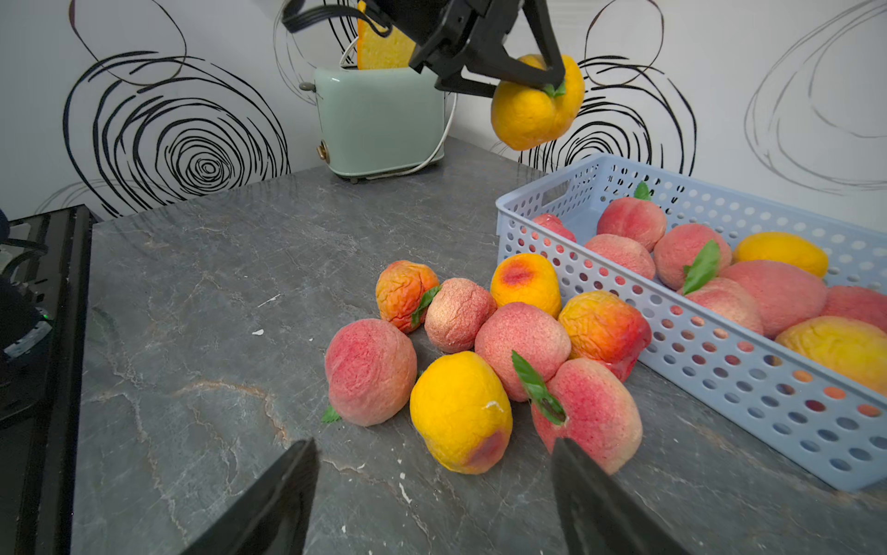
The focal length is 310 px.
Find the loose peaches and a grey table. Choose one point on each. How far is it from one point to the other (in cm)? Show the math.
Loose peaches: pixel (368, 369), depth ≈ 20.5 cm
Grey table: pixel (191, 288), depth ≈ 36.2 cm
Gap across the image ≈ 24.4 cm
Depth gap = 36.2 - 20.5 = 15.7 cm
Total distance = √(gap across the image² + depth gap²) = √(24.4² + 15.7²) = 29.0 cm
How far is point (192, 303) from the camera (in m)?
0.345
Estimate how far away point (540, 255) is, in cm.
30.4
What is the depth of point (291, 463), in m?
0.080
